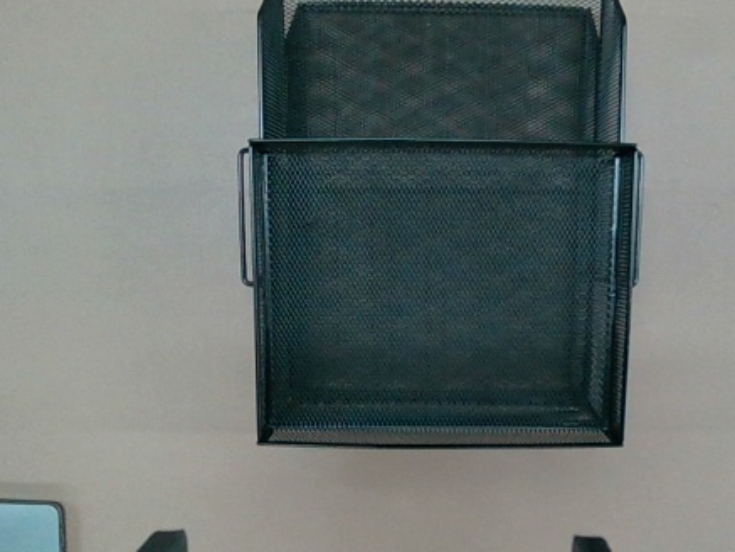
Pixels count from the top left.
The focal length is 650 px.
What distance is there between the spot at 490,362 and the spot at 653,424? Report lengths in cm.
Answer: approx 16.1 centimetres
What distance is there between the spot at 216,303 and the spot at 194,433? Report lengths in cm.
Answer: approx 12.0 centimetres
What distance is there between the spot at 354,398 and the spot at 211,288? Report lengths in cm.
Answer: approx 15.9 centimetres
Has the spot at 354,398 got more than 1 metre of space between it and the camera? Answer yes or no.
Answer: no
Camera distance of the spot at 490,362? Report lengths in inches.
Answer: The spot at 490,362 sits about 22.5 inches away.
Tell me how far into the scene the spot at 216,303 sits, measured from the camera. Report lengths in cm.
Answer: It's roughly 58.8 centimetres from the lens.
